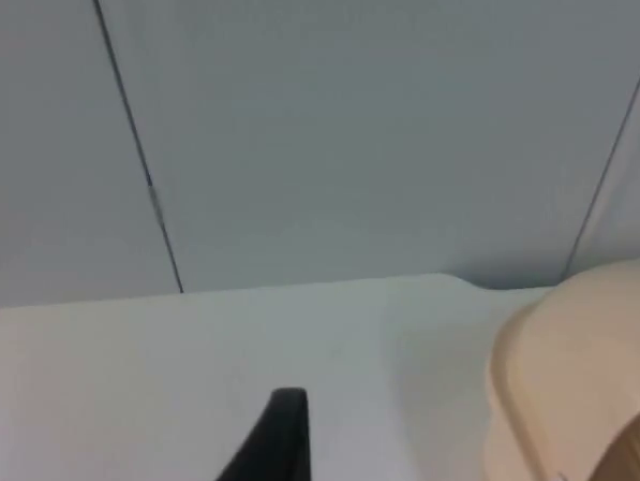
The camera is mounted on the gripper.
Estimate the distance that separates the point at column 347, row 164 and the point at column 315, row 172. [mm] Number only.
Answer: 28
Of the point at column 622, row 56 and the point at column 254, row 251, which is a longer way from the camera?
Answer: point at column 254, row 251
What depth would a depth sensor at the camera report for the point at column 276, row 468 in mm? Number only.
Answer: 88
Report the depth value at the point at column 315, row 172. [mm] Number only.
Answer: 556
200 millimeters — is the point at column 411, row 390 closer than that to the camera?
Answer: Nope
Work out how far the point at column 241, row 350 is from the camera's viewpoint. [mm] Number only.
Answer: 613
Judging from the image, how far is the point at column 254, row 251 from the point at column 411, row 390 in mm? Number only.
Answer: 192
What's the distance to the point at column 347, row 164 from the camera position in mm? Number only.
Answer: 553
